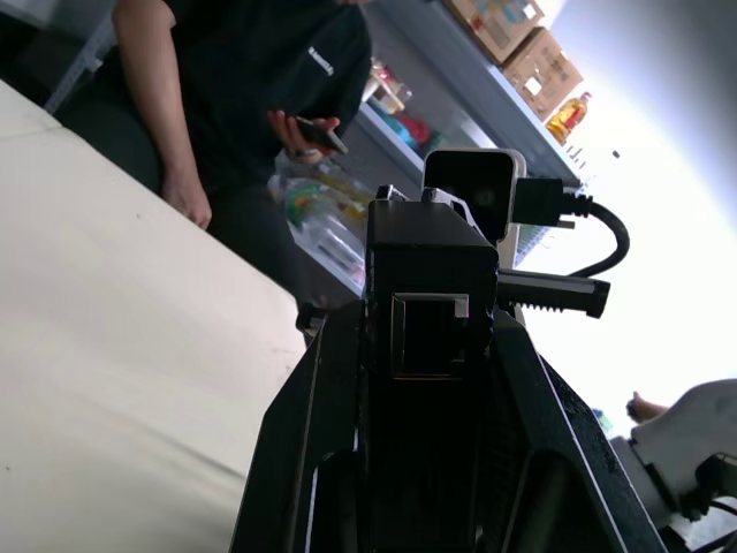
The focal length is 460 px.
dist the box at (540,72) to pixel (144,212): 132.6 cm
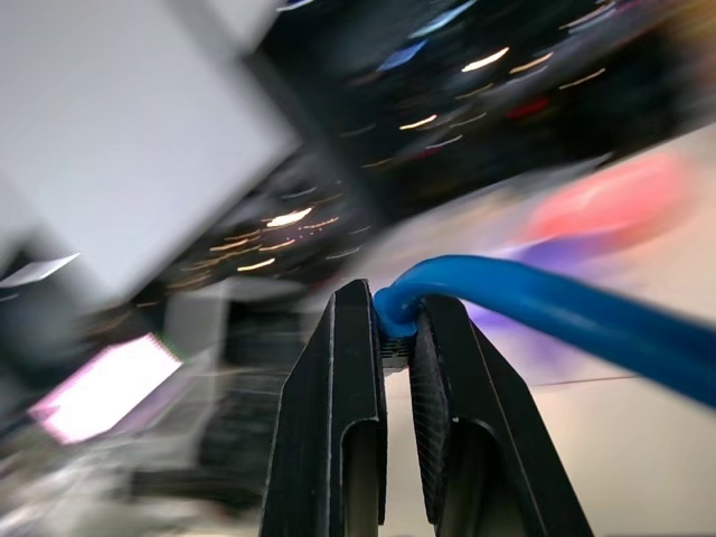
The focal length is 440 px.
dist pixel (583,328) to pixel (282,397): 4.4 cm
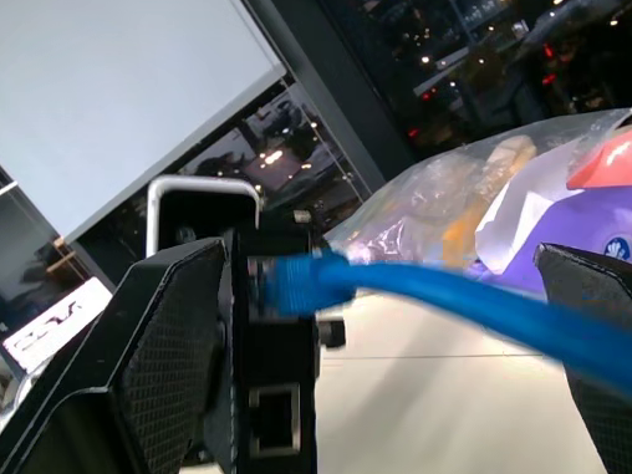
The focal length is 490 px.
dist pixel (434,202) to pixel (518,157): 10.4 cm
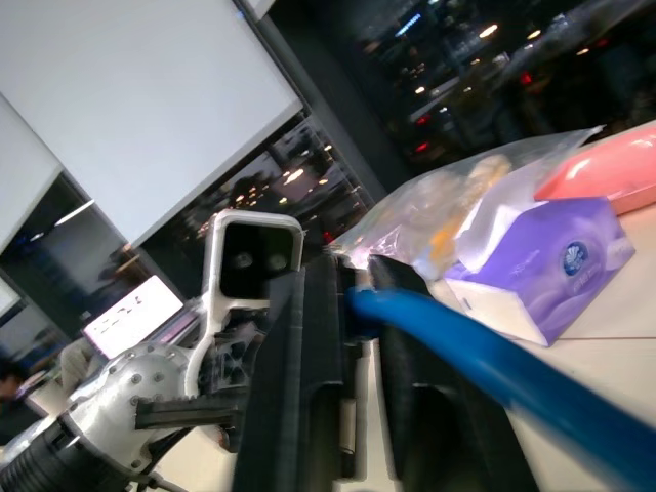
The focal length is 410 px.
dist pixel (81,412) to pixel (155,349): 5.0 cm
